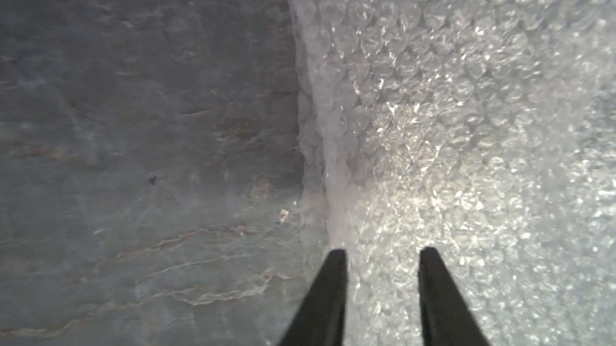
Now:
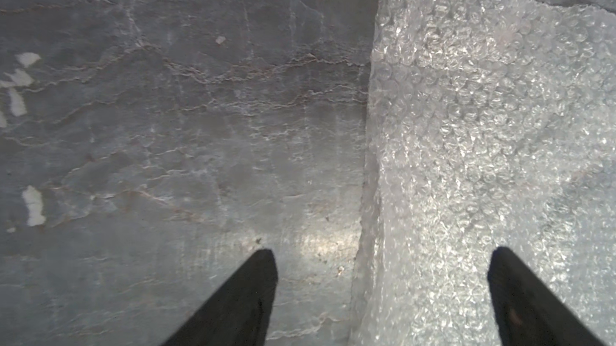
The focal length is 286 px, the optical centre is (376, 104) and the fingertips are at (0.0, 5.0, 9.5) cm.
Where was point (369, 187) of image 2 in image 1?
[307, 94]
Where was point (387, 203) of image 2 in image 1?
[332, 110]
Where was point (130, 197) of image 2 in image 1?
out of view
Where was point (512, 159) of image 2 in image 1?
[537, 36]
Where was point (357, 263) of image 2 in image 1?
[305, 204]
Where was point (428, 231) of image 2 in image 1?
[407, 155]
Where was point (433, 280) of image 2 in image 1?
[420, 223]
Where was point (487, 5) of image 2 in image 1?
out of view
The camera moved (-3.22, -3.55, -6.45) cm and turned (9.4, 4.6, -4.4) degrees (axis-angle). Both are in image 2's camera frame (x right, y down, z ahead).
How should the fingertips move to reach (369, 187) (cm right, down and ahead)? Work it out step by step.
Same point in image 1: (307, 94)
Lens distortion: small
With the camera's turn undone = (307, 94) rotated by (-9.4, -4.6, 4.4) degrees = (281, 135)
Disparity in x = 281 - 369 = -88 px
Pixels from centre = 281 - 376 = -95 px
Depth = (focal length * move right - pixels from centre * move ahead) / disparity = (286 * (-3.22) - (-95) * (-6.45)) / (-88) = (-920.92 - 612.75) / (-88) = -1533.67 / (-88) = 17.4 cm
Right of the camera ~ -0.4 cm
Down from the camera ~ 4.8 cm
Offset = (right, down, depth) - fingertips = (-0.4, 4.8, 17.4) - (0.0, 5.0, 9.5) = (-0.4, -0.2, 7.9) cm
If I closed now, would that point be between the fingertips? no
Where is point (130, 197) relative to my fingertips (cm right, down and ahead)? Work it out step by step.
Same point in image 1: out of view, so can't triangulate
Estimated depth ~ 15.0 cm
Right of the camera ~ -12.9 cm
Down from the camera ~ 4.6 cm
Offset = (right, down, depth) - fingertips = (-12.9, 4.6, 15.0) - (0.0, 5.0, 9.5) = (-12.9, -0.4, 5.5) cm
If I closed now, would that point be between the fingertips? no
